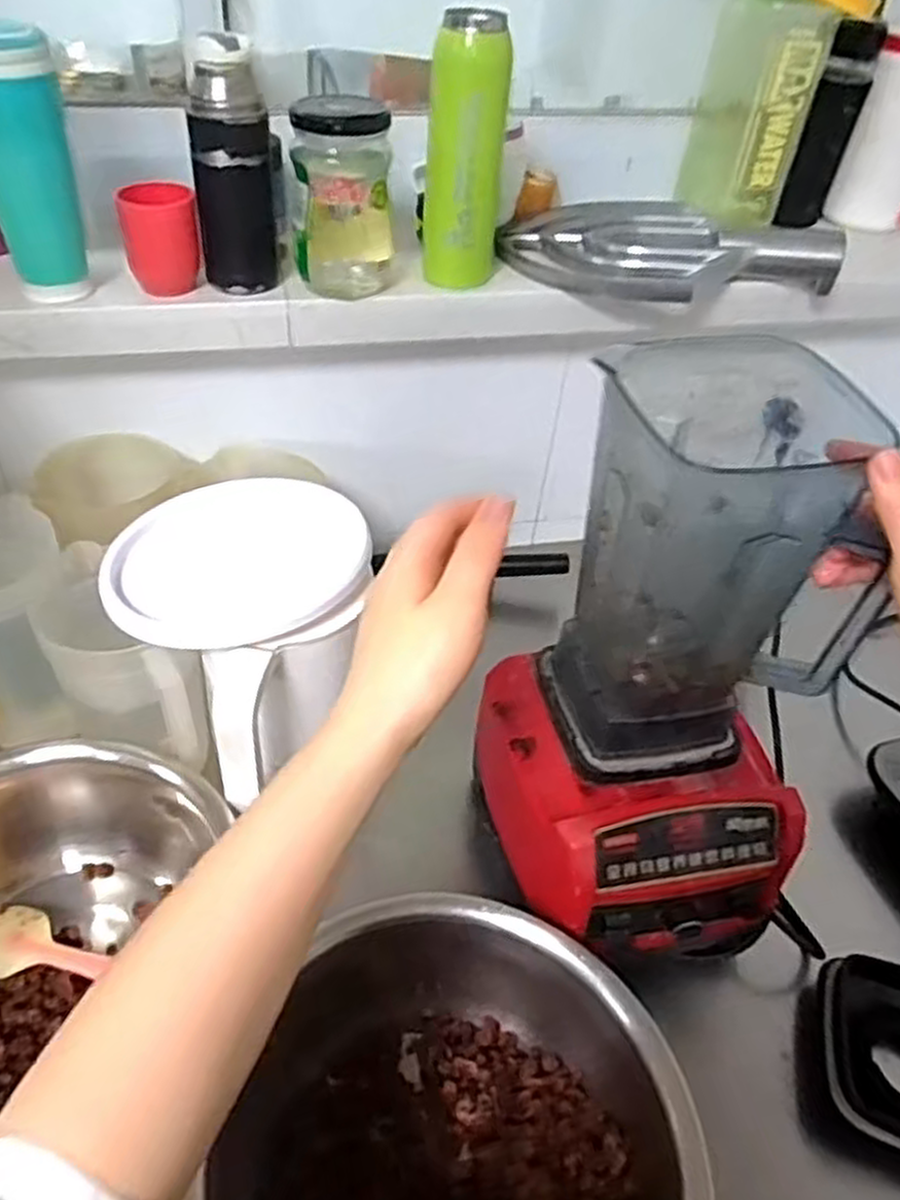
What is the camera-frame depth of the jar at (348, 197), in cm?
71.5
